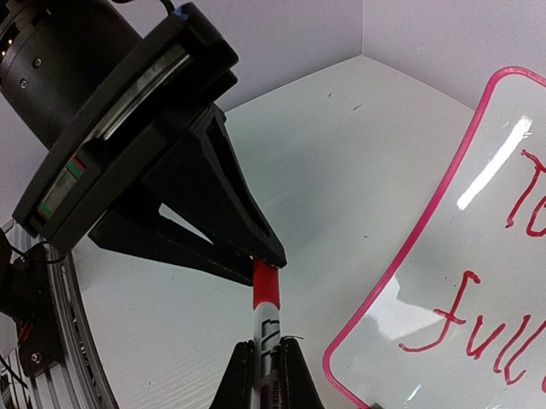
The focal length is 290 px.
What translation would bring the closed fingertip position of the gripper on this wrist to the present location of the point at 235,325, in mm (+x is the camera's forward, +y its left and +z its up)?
(183, 32, -69)

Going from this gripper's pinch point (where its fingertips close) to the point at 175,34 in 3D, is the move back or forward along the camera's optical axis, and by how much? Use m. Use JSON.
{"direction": "back", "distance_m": 0.029}

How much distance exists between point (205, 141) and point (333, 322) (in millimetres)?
236

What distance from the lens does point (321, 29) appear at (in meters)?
0.529

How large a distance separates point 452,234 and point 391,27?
562 mm

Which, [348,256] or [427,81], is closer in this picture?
[348,256]

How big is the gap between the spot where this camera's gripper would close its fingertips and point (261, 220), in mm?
60

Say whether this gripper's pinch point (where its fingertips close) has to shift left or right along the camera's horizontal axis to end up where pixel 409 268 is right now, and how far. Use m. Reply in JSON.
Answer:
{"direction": "right", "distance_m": 0.096}

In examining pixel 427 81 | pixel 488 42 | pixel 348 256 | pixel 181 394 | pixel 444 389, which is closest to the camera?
pixel 444 389

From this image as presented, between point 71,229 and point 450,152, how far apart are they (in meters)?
0.463

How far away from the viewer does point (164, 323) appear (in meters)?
0.285

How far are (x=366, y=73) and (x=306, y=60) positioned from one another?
0.422ft

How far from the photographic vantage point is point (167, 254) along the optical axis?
4.16 inches

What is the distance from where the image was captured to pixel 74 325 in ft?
0.944

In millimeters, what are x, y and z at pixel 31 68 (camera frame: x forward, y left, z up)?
(67, 77, 45)

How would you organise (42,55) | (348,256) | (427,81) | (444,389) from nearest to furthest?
(42,55), (444,389), (348,256), (427,81)

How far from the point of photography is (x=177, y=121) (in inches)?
3.11

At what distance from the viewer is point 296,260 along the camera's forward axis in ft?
1.028

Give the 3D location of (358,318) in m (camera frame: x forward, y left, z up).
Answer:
(0.198, -0.067, -0.083)

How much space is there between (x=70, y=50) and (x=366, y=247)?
31.1 cm

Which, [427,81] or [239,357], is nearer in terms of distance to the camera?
[239,357]

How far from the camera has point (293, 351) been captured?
3.20 inches

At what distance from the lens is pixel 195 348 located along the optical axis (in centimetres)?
26.5

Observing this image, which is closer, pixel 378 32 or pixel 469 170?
pixel 469 170

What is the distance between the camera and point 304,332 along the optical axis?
10.35 inches

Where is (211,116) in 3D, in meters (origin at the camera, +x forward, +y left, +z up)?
(0.111, 0.022, 0.035)

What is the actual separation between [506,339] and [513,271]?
0.047m
